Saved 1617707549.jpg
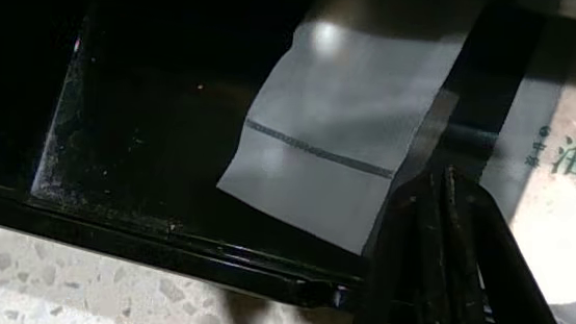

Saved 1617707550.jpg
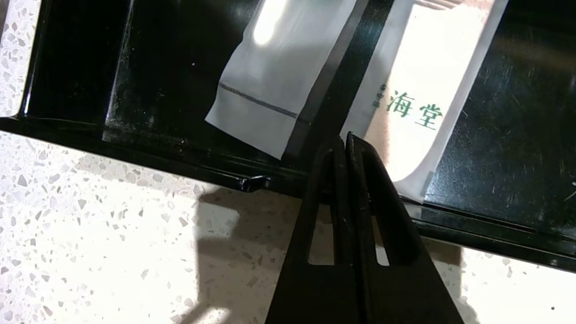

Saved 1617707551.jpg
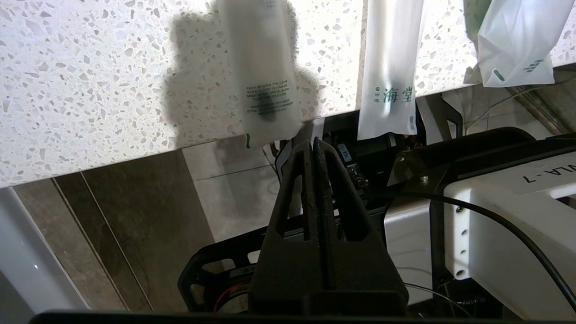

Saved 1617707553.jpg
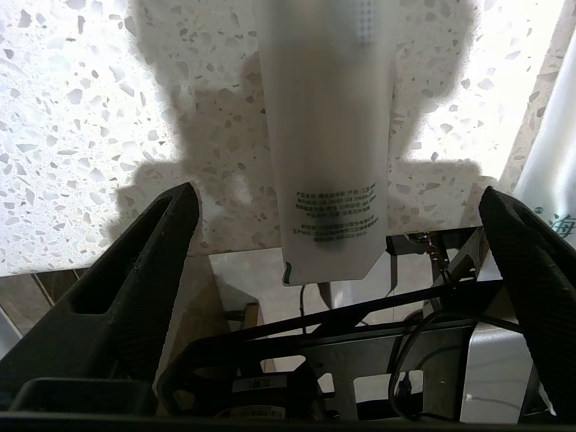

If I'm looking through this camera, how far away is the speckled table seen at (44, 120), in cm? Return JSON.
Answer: {"estimate_cm": 12.0}
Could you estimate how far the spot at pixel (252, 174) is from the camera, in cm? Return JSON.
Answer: {"estimate_cm": 12.9}
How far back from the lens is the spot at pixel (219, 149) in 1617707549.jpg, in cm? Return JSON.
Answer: {"estimate_cm": 16.7}
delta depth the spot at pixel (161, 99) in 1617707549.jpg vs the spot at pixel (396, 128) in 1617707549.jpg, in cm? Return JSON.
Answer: {"estimate_cm": 2.5}
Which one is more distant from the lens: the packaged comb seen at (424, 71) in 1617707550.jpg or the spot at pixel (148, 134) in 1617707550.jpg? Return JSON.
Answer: {"estimate": "spot at pixel (148, 134) in 1617707550.jpg"}
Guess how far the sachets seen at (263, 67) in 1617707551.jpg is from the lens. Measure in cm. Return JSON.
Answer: {"estimate_cm": 16.0}
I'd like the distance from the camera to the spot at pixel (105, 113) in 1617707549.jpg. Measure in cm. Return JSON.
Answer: {"estimate_cm": 17.6}
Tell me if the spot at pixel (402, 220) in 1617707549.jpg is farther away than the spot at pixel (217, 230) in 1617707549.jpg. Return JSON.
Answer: {"estimate": false}
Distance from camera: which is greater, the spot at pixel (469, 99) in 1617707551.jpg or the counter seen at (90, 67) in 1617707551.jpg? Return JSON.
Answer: {"estimate": "spot at pixel (469, 99) in 1617707551.jpg"}
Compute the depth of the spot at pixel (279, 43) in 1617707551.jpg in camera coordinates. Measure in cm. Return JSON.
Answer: {"estimate_cm": 16.0}
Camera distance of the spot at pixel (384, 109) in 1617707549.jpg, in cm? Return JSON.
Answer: {"estimate_cm": 14.9}
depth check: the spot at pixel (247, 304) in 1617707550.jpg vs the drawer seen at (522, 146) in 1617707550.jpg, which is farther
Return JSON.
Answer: {"estimate": "spot at pixel (247, 304) in 1617707550.jpg"}
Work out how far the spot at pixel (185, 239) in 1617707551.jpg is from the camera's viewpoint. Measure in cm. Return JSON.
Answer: {"estimate_cm": 97.5}
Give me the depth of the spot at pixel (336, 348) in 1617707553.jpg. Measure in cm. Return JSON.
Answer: {"estimate_cm": 27.9}
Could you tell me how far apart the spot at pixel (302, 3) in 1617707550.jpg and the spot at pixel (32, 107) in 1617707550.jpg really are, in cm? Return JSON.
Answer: {"estimate_cm": 10.9}
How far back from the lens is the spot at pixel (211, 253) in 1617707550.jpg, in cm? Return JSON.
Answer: {"estimate_cm": 17.0}
